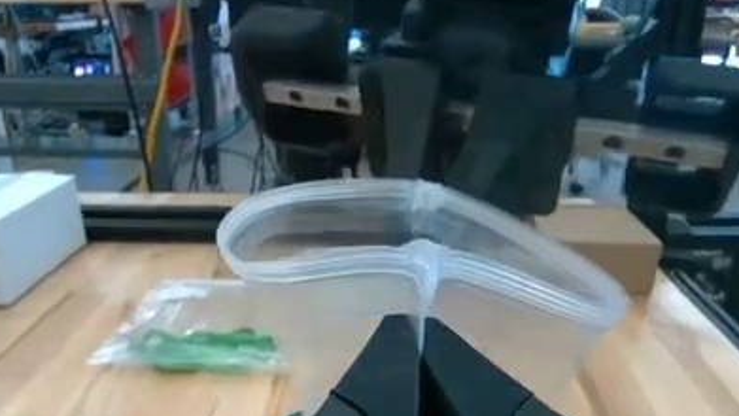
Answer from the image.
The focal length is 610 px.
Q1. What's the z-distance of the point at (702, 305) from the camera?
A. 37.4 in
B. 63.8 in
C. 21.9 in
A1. C

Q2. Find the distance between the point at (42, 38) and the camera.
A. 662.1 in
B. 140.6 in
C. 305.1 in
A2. B

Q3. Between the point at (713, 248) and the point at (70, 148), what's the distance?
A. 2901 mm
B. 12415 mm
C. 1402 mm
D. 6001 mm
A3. A

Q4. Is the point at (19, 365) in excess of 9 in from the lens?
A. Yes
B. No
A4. A

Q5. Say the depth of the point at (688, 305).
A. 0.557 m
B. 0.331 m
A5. A

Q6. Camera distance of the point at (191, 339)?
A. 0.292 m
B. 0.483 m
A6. B

